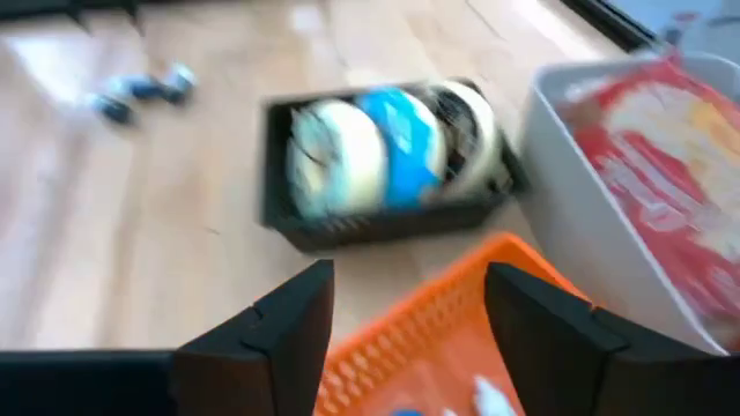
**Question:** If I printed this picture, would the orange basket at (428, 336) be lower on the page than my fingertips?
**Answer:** Yes

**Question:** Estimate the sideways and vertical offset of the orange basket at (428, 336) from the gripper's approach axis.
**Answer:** Right by 0.7 in / down by 2.9 in

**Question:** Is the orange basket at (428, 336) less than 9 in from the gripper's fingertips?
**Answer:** Yes

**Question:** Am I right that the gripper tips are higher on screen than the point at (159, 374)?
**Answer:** Yes

